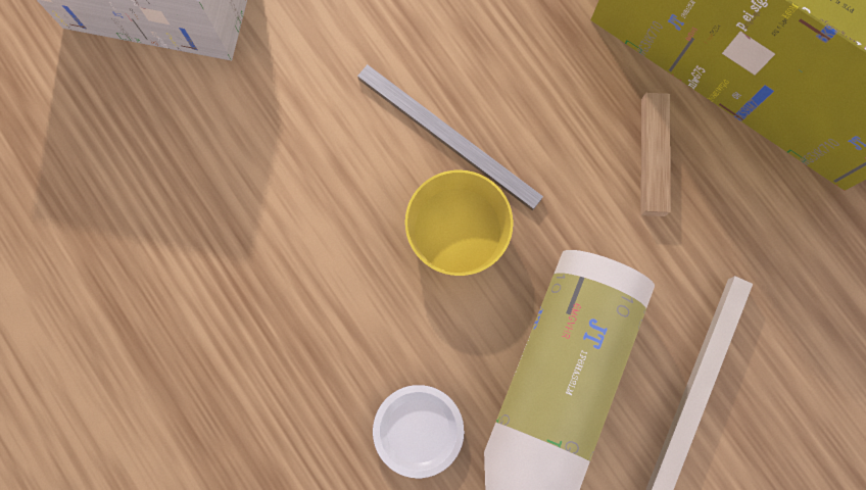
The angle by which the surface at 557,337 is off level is 34°.
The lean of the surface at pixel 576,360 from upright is 86°.
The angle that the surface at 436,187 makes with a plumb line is 11°.
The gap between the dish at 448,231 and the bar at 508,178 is 11 millimeters.
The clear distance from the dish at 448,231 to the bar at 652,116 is 87 millimeters.
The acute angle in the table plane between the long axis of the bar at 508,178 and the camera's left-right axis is 38°.
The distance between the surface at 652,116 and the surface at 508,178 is 101 millimeters.
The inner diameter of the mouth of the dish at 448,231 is 63 millimeters.
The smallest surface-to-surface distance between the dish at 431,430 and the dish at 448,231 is 69 millimeters.
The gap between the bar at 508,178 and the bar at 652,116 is 64 millimeters.
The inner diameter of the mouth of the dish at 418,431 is 47 millimeters.
